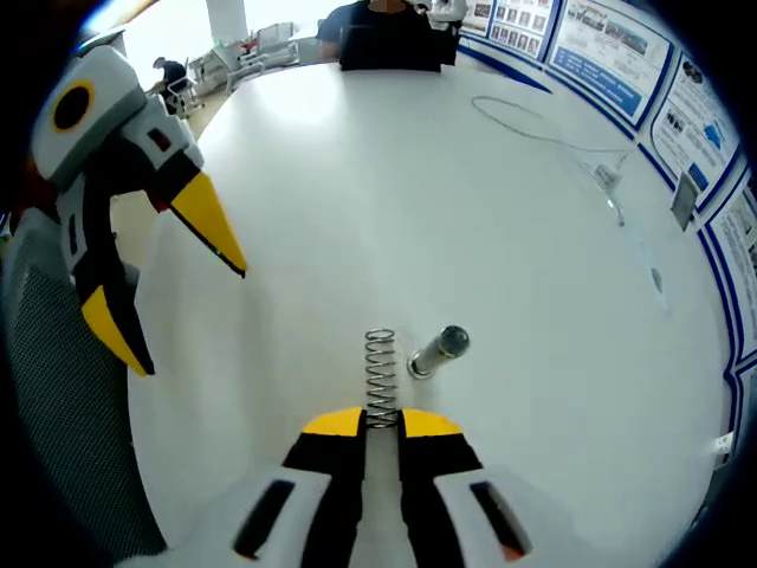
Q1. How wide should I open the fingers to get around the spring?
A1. Approx. 16 mm

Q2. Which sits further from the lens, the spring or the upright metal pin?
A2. The spring

